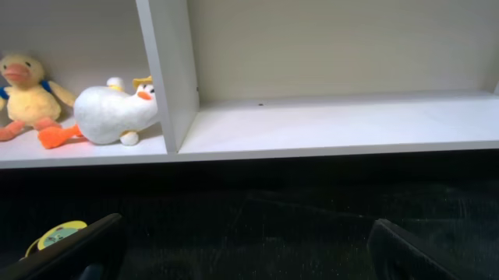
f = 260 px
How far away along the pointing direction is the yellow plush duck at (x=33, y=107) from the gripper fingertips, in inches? about 11.1 inches
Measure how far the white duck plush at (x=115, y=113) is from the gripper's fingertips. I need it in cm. about 28.1 centimetres
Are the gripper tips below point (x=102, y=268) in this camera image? no
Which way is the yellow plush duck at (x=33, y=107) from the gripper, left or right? left
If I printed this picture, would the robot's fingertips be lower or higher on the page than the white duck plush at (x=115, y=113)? lower
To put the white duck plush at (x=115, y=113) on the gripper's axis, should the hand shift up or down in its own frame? down
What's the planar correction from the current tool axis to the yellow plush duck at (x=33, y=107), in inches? left 12.9 inches; down 2.4 inches
